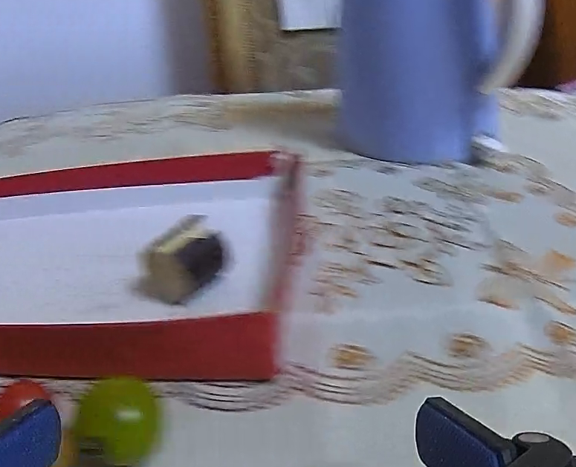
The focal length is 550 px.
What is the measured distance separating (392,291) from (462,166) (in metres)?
0.19

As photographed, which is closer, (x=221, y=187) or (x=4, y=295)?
(x=4, y=295)

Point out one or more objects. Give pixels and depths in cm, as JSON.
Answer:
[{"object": "dark chunk", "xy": [185, 260], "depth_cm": 26.8}, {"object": "red-walled white tray", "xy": [68, 349], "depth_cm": 21.9}, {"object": "blue kettle", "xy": [425, 22], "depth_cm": 39.8}]

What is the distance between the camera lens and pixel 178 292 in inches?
10.79

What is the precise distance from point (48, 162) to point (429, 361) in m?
0.44

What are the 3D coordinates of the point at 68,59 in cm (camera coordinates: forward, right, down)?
(95.4, -40.4, -33.4)

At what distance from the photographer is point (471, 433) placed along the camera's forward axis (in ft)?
0.34

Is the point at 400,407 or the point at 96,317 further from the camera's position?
the point at 96,317

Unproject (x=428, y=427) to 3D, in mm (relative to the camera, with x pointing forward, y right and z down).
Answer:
(122, 33, 45)

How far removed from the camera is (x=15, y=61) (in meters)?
0.94

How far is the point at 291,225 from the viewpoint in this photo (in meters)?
0.31

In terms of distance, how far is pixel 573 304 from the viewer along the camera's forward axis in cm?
25.7

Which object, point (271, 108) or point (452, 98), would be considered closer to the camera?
point (452, 98)

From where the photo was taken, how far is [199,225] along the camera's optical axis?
0.936ft

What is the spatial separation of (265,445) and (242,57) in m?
0.82

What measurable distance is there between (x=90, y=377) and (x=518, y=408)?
18.2cm

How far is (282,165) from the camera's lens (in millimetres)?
374

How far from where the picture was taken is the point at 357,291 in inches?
11.15
